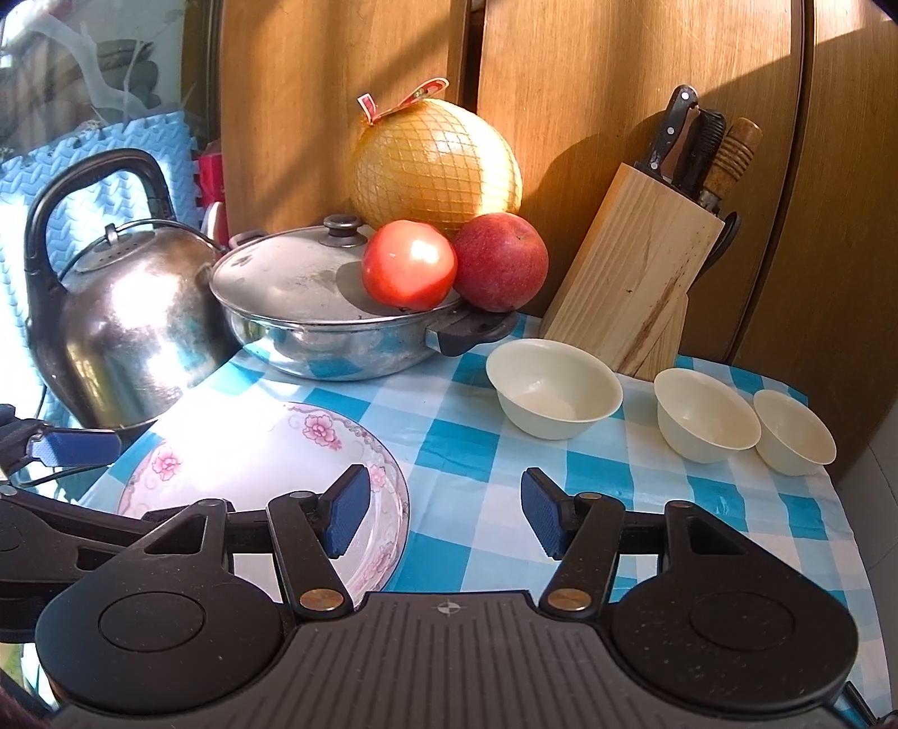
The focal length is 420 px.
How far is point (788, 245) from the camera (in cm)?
35.4
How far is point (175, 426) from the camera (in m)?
0.30
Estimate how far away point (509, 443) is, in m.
0.33
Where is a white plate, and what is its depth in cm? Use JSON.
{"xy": [297, 446], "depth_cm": 28.0}
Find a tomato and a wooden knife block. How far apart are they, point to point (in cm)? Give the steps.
Tomato: at (409, 267), depth: about 27.6 cm
Wooden knife block: at (618, 304), depth: about 39.5 cm
Offset across the image: about 19.8 cm
Depth offset = 39.5 - 27.6 = 11.9 cm
Distance = sqrt(offset across the image^2 + depth offset^2) = sqrt(19.8^2 + 11.9^2) = 23.1 cm
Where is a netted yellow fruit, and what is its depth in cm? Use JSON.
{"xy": [431, 163], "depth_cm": 30.4}
